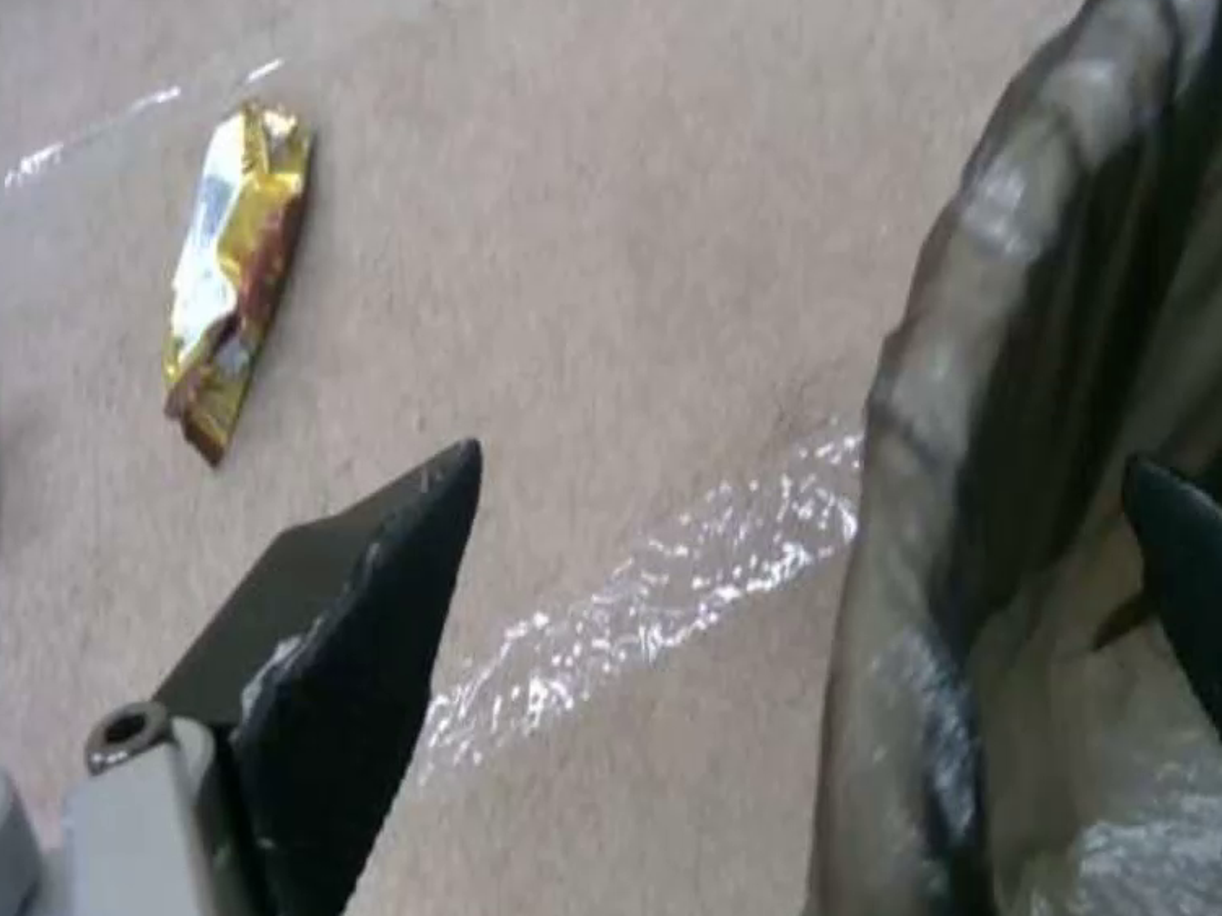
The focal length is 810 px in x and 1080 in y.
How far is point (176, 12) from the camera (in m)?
0.58
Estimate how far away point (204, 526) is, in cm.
42.4
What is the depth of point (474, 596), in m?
0.38
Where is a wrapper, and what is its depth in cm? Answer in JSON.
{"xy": [249, 199], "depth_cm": 47.1}
